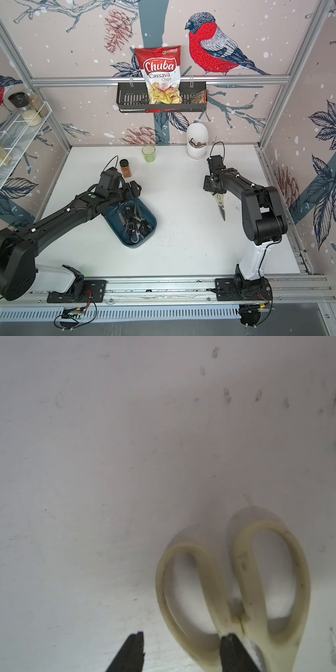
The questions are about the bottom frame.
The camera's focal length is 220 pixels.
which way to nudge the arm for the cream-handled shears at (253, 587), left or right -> right
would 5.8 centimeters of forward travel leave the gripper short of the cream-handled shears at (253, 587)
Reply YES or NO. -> NO
